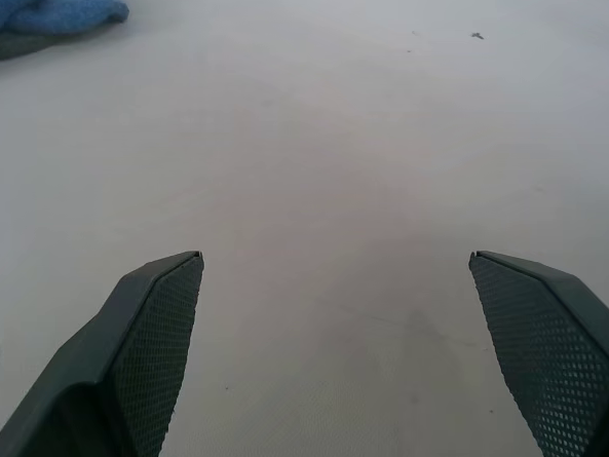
In this image, the depth of the spot at (474, 270) is roughly 4.0 in.
The spot at (175, 302) appears at a camera distance of 3.2 in.
Of the spot at (501, 270) and the blue sock at (43, 17), the one nearer the lens is the spot at (501, 270).
From the lens, the spot at (352, 309) is about 4.5 in away.
Measured point to point, the blue sock at (43, 17) and the spot at (501, 270) are 10.0 in apart.
A string stretched from the spot at (155, 337) to the spot at (350, 318) would measure 2.3 in.
